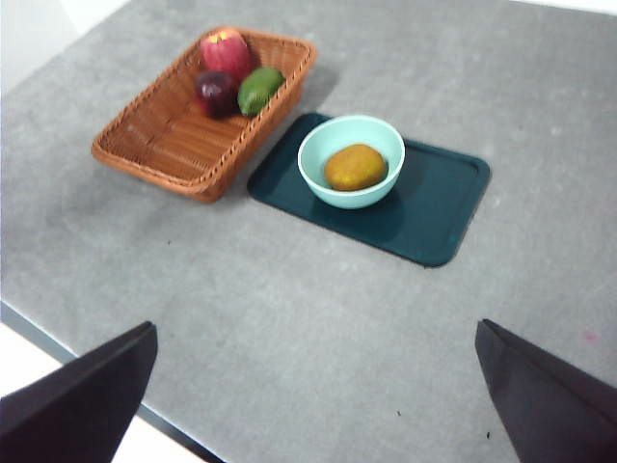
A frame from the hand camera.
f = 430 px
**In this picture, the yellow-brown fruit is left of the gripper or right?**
For the yellow-brown fruit, it's right.

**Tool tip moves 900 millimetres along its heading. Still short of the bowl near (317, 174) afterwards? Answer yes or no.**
No.

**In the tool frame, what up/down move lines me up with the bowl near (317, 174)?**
The gripper should go 51 millimetres down.

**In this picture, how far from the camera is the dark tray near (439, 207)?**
495 millimetres, roughly.

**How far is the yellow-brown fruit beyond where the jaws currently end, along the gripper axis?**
The yellow-brown fruit is 378 millimetres ahead.

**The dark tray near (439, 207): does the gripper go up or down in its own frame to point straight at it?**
It's down.

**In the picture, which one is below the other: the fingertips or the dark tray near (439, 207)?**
The fingertips appear below the dark tray near (439, 207) in the picture.

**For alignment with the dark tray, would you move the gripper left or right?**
I'm going with right.

